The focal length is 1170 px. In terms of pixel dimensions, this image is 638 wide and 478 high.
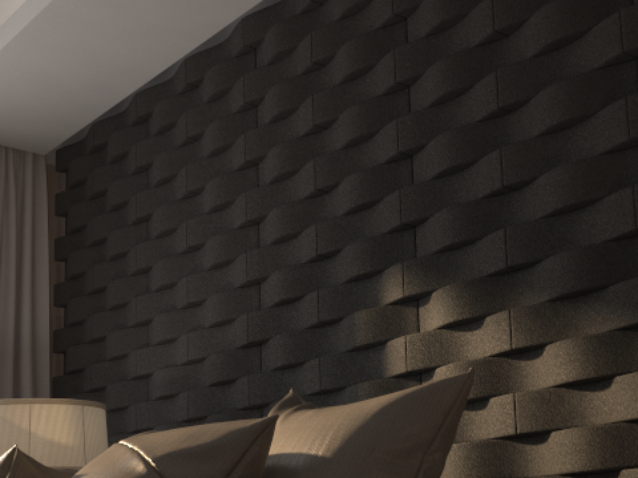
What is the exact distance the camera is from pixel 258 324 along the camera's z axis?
12.1ft

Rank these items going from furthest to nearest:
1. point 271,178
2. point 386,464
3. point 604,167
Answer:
point 271,178 → point 604,167 → point 386,464

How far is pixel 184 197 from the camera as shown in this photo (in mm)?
4241

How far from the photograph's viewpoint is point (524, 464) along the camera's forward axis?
2.68 metres

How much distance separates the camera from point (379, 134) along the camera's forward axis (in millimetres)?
3292

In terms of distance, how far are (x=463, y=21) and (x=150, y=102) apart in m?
1.79

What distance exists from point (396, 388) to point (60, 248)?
2.43 metres

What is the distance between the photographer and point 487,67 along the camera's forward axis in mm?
2955

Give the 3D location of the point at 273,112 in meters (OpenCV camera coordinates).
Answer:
(-0.14, -0.40, 3.74)

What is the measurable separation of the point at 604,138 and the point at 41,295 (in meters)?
3.22

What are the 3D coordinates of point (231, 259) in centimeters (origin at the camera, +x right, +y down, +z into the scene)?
(-28, 7, 390)

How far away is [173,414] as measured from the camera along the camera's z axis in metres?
4.15

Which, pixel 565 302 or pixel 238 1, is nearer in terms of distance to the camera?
pixel 565 302

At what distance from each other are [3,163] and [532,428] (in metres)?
3.27

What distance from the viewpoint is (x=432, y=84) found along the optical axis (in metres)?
3.09

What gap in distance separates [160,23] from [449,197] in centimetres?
148

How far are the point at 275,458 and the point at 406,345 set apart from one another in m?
0.83

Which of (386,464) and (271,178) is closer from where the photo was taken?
(386,464)

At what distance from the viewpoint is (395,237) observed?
3186 mm

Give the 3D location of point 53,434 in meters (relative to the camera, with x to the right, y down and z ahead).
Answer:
(-0.80, 0.60, 3.62)

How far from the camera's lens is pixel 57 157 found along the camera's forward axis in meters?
5.24

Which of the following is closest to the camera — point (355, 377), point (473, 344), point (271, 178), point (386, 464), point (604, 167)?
point (386, 464)
